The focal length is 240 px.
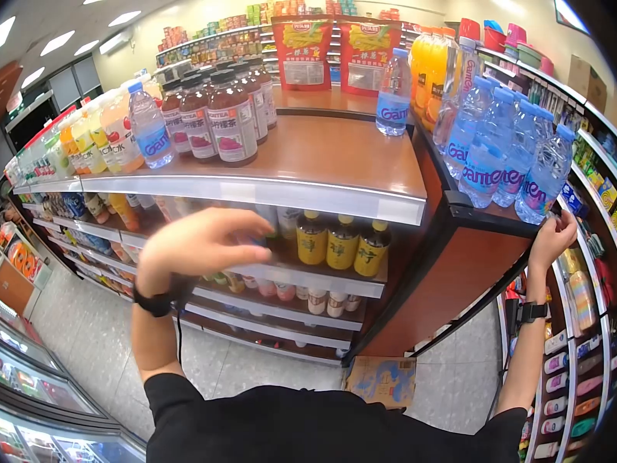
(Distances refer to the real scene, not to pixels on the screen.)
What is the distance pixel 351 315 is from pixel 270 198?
24.39 inches

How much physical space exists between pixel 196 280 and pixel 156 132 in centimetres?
31.8

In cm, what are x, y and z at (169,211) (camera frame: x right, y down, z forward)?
(-36.5, -5.6, 54.7)

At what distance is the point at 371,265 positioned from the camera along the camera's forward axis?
508 millimetres

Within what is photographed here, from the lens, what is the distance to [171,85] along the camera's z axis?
0.337 m

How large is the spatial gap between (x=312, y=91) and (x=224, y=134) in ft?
1.607

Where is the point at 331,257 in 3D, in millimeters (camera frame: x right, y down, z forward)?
(52, 58, 533)

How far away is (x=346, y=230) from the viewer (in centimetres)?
48.4

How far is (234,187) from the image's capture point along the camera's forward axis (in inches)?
14.99

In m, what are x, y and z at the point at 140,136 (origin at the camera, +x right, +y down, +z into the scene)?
(-0.328, -0.192, 0.356)

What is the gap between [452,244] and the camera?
33.0cm

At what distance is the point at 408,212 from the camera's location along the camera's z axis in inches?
13.44

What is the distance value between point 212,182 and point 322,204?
0.198 m

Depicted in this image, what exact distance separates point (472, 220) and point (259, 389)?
0.494 meters

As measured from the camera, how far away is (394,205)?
0.343 metres

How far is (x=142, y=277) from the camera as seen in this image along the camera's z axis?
21.5cm

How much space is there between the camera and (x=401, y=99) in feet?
1.347
